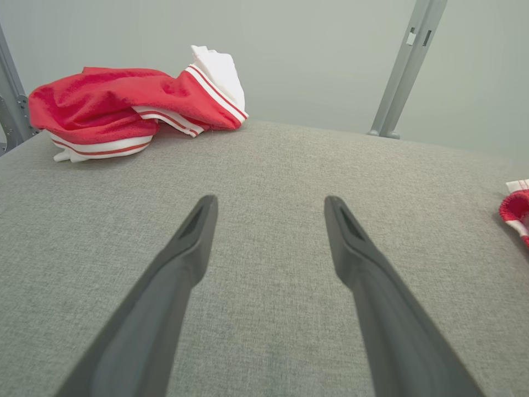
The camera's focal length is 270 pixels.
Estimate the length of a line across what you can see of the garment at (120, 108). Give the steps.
Actual span ≈ 23.0 cm
Edges: (34, 126), (240, 84)
Apparent span = √((240 − 34)² + (126 − 84)²) = 210 px
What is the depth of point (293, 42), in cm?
58.1
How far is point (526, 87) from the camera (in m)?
0.628
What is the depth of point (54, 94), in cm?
24.6
